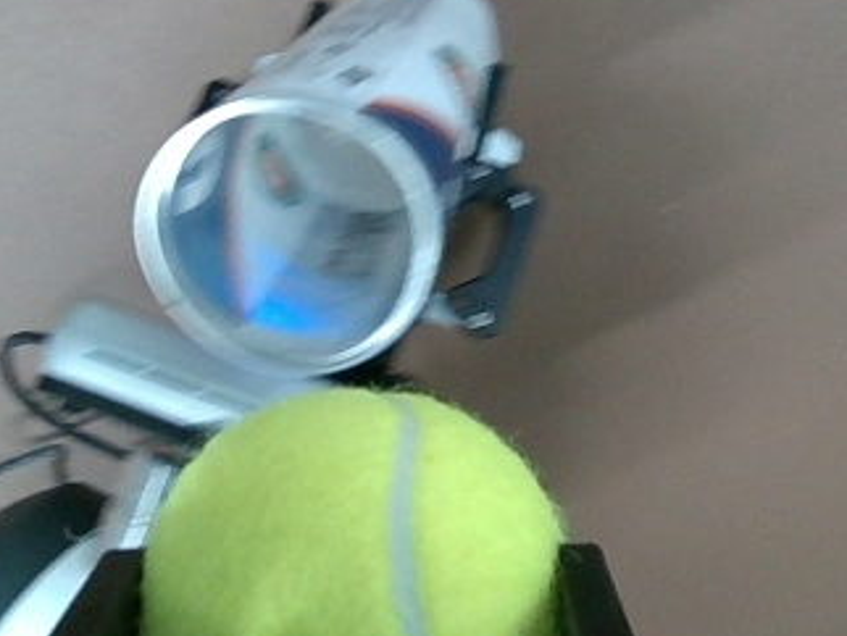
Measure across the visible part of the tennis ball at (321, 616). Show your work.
True size ≈ 5.5 cm
Opposite edges: (143, 616), (556, 616)
Size in the image = 556 − 143 = 413 px
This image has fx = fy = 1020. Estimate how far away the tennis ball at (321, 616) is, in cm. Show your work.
Distance from the camera = focal length × true size ÷ size in the image = 1020 × 5.5 ÷ 413 = 13.6 cm
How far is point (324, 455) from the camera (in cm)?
13.8
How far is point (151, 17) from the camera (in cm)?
45.5
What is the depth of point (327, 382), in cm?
29.2
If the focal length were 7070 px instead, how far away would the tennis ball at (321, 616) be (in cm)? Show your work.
Distance from the camera = focal length × true size ÷ size in the image = 7070 × 5.5 ÷ 413 = 94.2 cm
